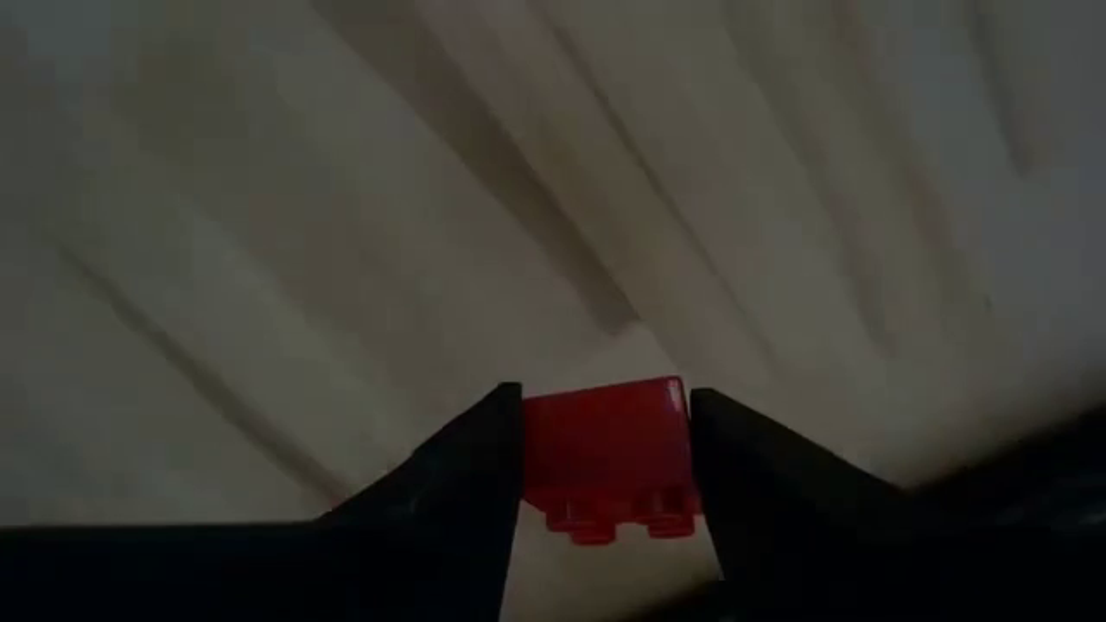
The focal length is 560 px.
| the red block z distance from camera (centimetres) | 10 |
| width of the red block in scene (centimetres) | 3 |
